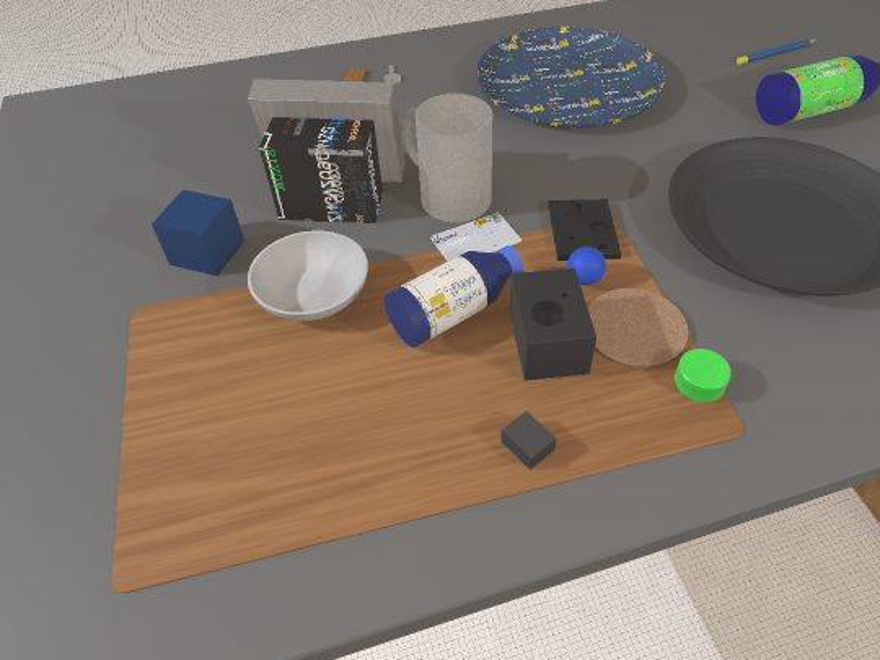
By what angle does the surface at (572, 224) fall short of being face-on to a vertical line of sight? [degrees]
2°

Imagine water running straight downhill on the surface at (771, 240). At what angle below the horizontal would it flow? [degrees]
0°

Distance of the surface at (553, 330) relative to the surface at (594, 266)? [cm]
11.2 centimeters

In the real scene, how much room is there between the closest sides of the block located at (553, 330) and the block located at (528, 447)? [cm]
4.5 centimeters

